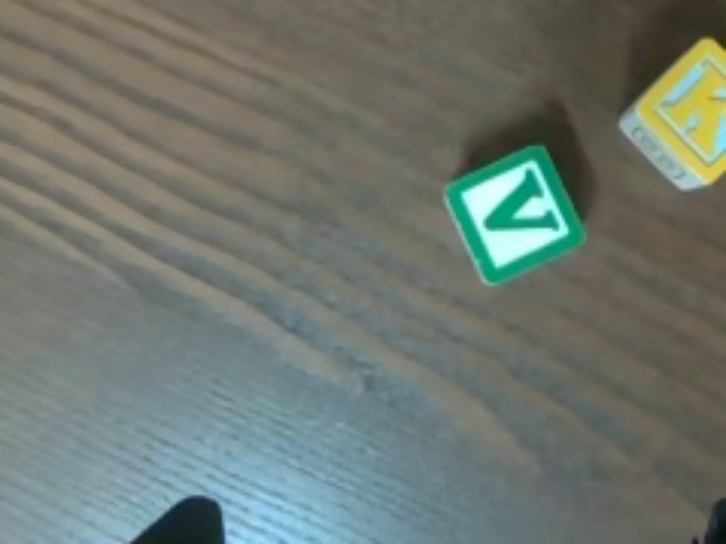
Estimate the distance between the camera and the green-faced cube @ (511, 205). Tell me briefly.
Close to 26.9 cm.
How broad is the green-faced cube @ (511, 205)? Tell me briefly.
Close to 3.1 cm.
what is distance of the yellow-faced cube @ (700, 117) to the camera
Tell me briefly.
I'd estimate 27.1 cm.
